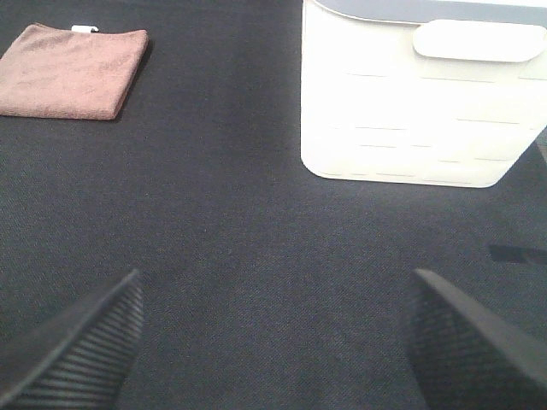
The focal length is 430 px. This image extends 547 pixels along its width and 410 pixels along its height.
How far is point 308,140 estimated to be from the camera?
0.43 m

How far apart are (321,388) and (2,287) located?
28.2 centimetres

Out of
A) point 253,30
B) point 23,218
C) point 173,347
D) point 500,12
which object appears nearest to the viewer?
point 500,12

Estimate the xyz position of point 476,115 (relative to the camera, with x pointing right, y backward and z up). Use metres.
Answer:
(0.175, -0.371, 0.064)

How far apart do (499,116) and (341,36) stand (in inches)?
6.45

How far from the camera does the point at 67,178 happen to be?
1.476 feet

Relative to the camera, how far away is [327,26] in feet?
1.02

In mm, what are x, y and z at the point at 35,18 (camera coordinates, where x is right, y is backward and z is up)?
(-348, -631, 252)

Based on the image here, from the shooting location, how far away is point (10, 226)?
41.1 centimetres

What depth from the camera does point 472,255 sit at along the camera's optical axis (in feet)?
1.35

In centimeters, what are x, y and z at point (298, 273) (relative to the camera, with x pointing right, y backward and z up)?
(2.3, -39.2, -7.6)

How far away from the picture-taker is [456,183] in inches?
17.97

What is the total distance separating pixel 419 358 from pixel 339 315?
0.884 feet

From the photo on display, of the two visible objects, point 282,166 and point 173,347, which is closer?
point 173,347

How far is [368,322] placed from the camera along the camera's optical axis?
14.41 inches

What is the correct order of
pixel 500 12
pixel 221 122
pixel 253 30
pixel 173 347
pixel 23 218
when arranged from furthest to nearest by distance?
pixel 253 30 > pixel 221 122 > pixel 23 218 > pixel 173 347 > pixel 500 12

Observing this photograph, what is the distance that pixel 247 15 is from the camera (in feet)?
2.18

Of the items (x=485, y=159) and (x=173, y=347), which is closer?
(x=173, y=347)

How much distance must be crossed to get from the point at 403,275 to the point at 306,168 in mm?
153

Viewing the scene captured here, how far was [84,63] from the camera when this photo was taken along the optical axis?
552 mm

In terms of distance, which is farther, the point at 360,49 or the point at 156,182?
the point at 156,182

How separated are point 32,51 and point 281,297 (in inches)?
18.20

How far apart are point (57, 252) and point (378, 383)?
301 millimetres
